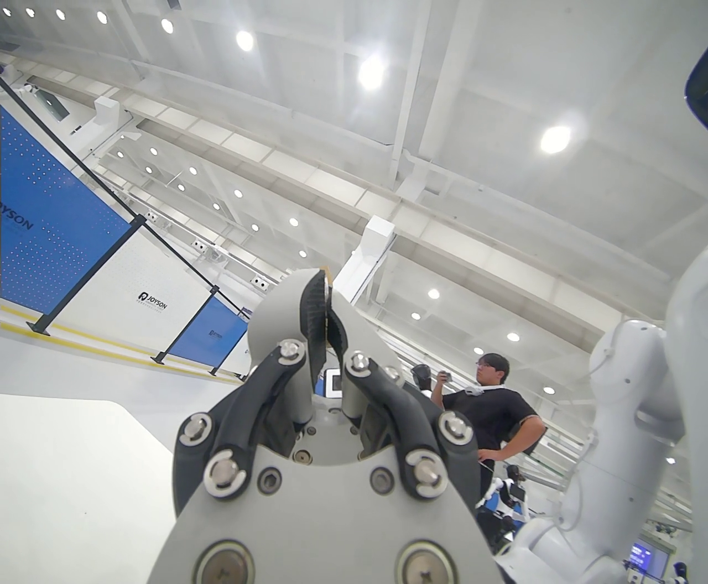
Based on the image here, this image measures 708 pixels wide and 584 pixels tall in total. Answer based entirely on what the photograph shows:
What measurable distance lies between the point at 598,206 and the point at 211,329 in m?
8.04

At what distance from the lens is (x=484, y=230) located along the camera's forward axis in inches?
292.10

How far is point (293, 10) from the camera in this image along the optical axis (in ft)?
19.13

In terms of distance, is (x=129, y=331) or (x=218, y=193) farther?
(x=218, y=193)

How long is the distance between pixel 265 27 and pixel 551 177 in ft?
26.37

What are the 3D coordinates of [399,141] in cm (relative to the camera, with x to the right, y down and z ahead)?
(173.5, -414.3, 703.1)

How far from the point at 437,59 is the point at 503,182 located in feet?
10.30

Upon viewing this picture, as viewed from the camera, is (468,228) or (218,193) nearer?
(468,228)

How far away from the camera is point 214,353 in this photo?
417.7 cm

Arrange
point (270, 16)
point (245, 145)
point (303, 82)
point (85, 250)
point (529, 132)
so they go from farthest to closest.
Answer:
point (245, 145)
point (303, 82)
point (270, 16)
point (529, 132)
point (85, 250)

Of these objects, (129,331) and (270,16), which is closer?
(129,331)

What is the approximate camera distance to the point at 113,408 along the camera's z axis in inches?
20.84

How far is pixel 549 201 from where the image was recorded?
238.23 inches

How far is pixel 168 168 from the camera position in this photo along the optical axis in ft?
32.13

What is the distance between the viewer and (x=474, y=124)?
5669 millimetres

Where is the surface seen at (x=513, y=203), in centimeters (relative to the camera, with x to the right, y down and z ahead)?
(456.0, -233.2, 656.6)

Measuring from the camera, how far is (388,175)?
26.691 feet

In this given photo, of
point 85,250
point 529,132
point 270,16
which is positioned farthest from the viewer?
point 270,16

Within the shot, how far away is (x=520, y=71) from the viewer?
438.5cm

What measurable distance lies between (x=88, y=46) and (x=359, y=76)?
10314 mm

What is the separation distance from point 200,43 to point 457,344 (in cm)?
1294.7

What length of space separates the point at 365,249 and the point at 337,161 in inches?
134.29

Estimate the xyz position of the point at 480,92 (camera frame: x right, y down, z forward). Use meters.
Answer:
(2.940, -4.074, 5.063)
